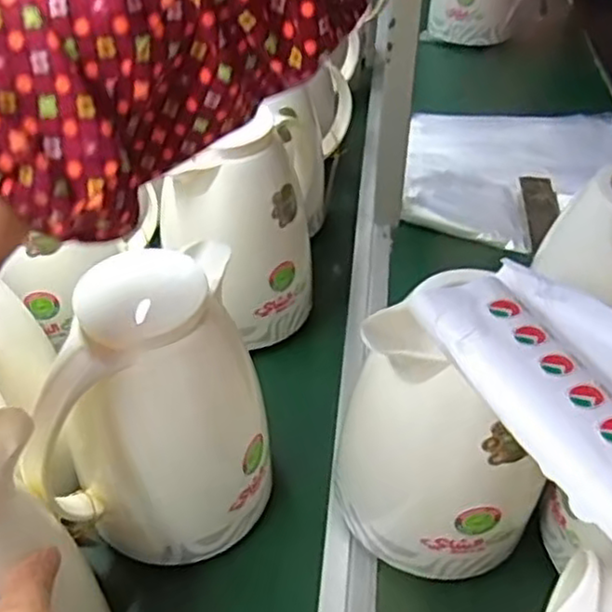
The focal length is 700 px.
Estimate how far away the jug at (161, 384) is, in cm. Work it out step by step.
Edge pixels: (149, 248), (149, 564)
Actual span ≈ 23.1 cm
Apparent span = 564 - 248 = 316 px
Depth = focal length × actual span / apparent span = 700 × 23.1 / 316 = 51.2 cm
